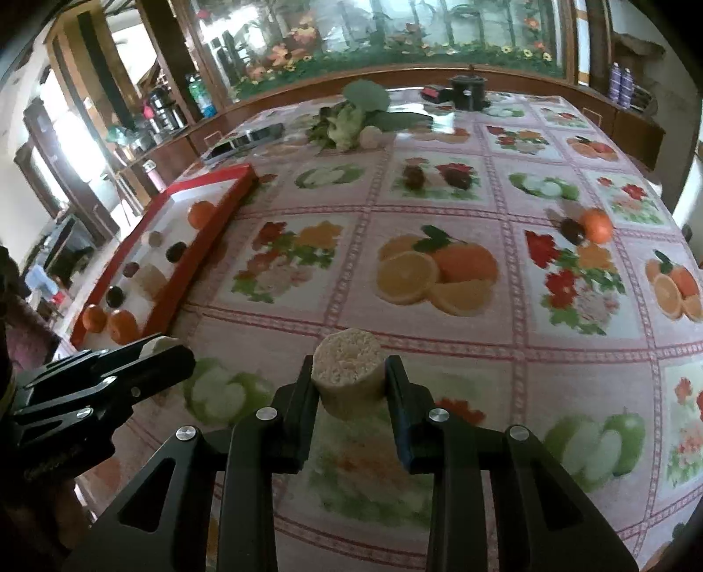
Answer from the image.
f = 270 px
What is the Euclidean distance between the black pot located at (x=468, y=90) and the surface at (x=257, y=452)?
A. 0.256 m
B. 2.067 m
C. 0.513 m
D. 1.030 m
C
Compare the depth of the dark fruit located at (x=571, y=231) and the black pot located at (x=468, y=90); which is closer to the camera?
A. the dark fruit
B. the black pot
A
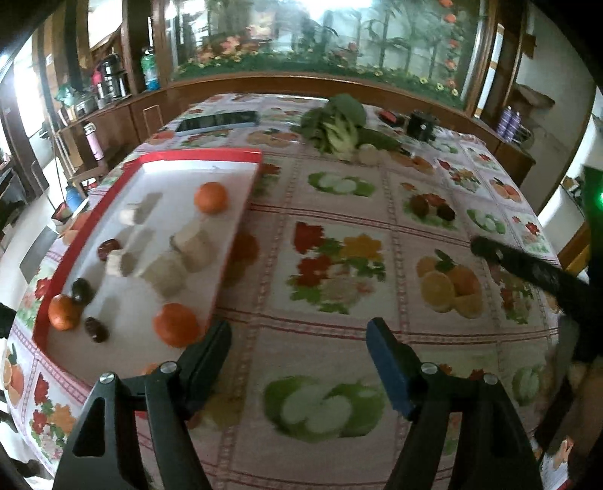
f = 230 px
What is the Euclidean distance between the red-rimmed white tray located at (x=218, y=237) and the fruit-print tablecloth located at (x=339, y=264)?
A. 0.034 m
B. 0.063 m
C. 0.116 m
C
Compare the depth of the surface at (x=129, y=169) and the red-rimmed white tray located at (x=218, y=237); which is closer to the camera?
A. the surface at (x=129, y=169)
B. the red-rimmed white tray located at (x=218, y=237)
B
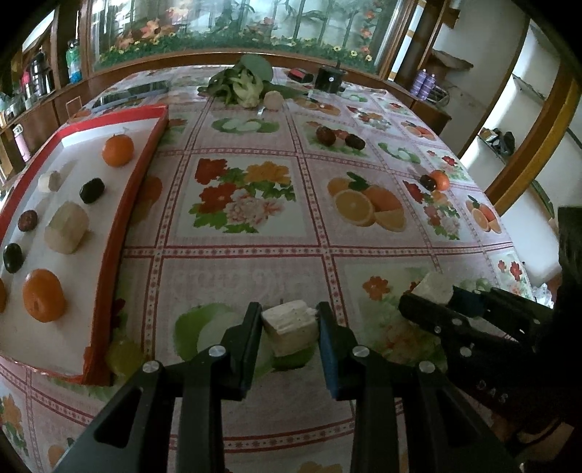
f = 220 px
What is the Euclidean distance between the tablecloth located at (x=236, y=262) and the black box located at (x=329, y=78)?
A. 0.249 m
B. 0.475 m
B
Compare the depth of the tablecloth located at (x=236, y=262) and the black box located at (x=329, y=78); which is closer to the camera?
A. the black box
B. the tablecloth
B
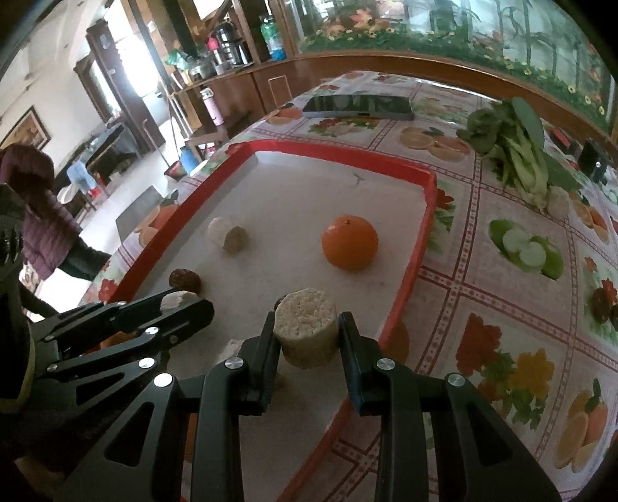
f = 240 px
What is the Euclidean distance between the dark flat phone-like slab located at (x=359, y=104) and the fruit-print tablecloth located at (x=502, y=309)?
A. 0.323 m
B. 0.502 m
A
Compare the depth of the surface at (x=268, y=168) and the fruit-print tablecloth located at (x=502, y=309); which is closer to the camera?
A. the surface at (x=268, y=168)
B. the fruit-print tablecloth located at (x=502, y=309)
B
